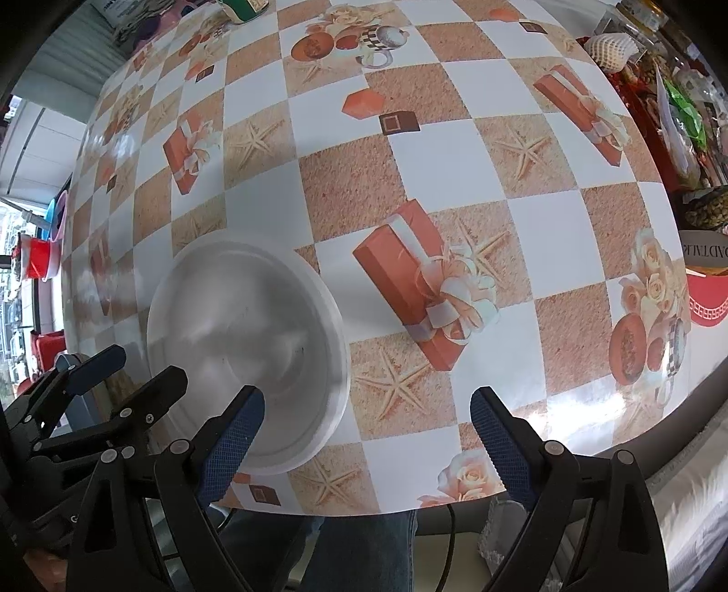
Could you estimate how far the surface at (x=144, y=168) is from the camera (inches)?
9.5 in or so.

Looking at this photo, what's the depth of the surface at (x=572, y=119) (inches)?
About 6.3 in from the camera.

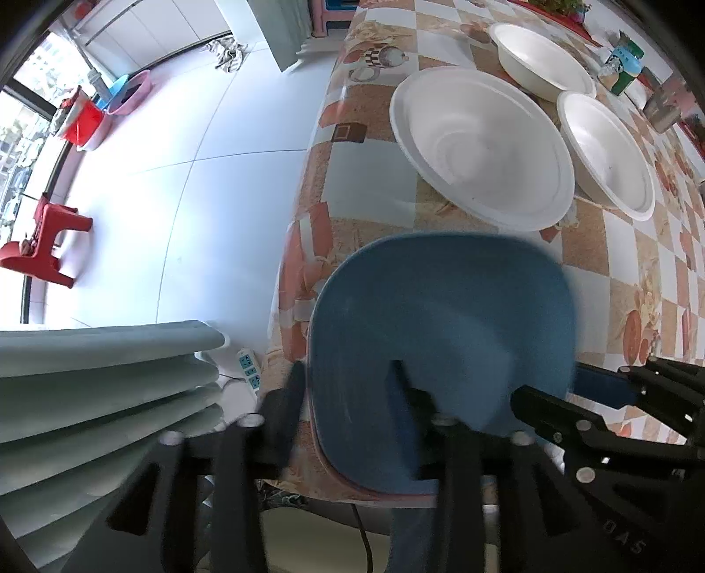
Could you estimate how far the surface at (x=515, y=297) is from the camera (inches)?
4.8 in or so.

Looking at this photo, what's the depth of the surface at (x=193, y=503) (inches)?
About 2.0 in from the camera.

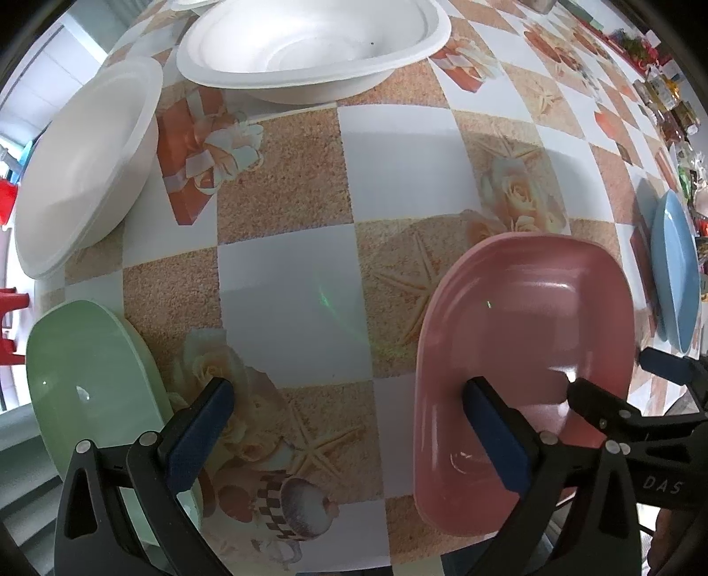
Could you estimate how far the surface at (x=319, y=163) is from the camera (inches)?
4.6 in or so.

Looking at this photo, what's the depth of the surface at (x=177, y=334) (inches)?
About 4.5 in from the camera.

